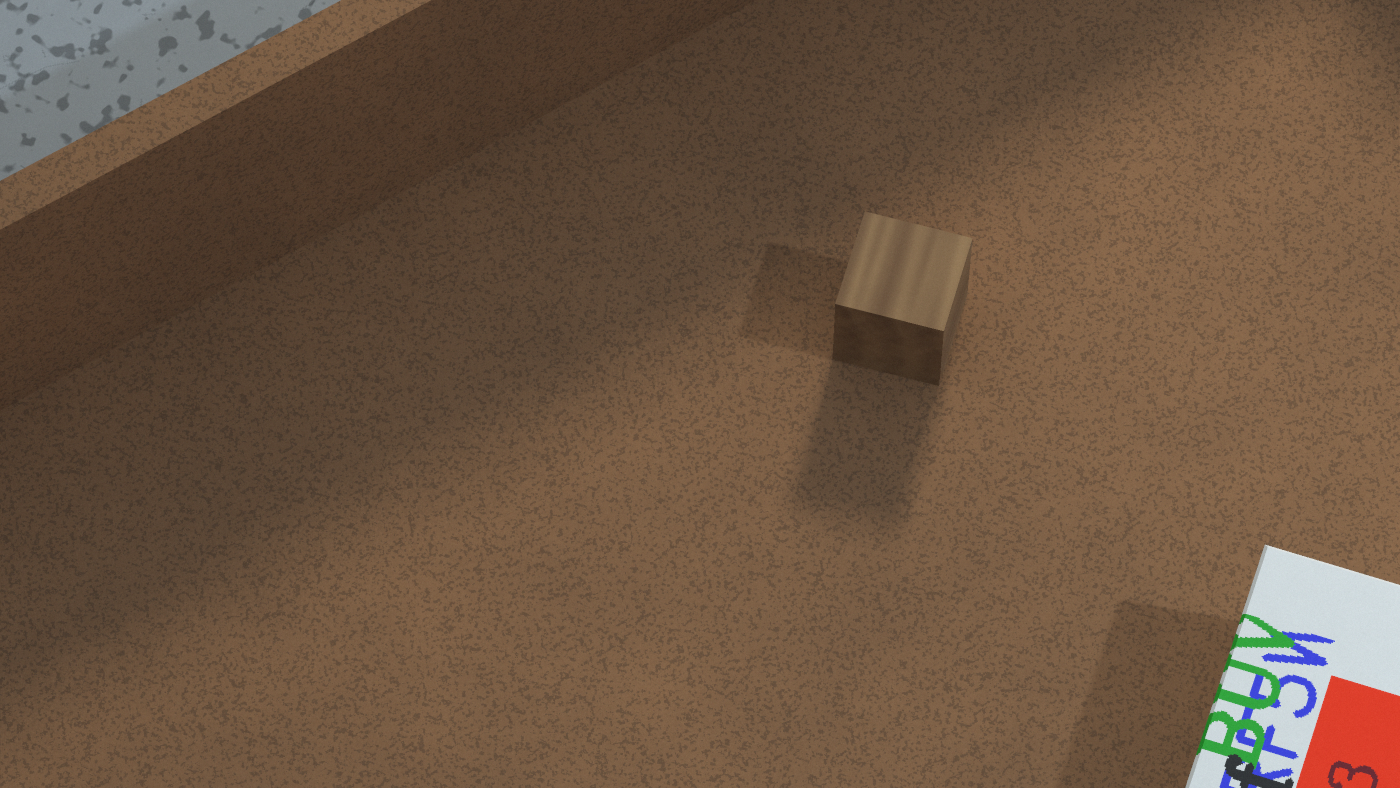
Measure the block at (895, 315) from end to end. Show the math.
Actual size ≈ 3.5 cm
Edges: (882, 371), (919, 225)
Size in pixels = √((919 − 882)² + (371 − 225)²) = 151 px
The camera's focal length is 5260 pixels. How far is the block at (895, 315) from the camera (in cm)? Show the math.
Depth = focal length × actual size / size in pixels = 5260 × 3.5 / 151 = 121.9 cm
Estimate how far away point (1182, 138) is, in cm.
123.8
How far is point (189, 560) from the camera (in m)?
1.184
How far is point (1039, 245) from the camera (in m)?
1.224
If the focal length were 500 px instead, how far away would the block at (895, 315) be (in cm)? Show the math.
Depth = focal length × actual size / size in pixels = 500 × 3.5 / 151 = 11.6 cm
